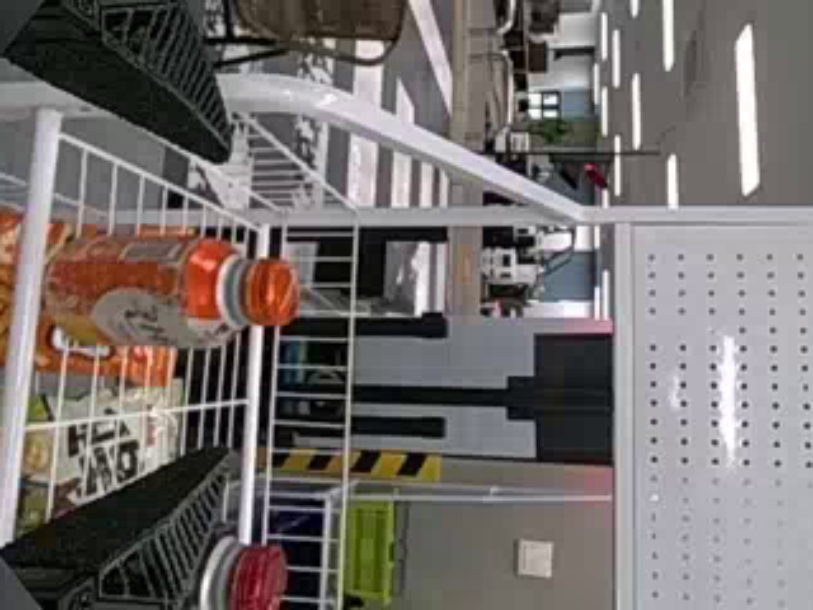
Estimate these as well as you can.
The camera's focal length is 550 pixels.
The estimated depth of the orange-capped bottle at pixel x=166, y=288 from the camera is 28.8 cm.
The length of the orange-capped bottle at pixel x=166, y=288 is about 13.6 cm.
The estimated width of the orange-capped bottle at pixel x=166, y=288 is 5.8 cm.
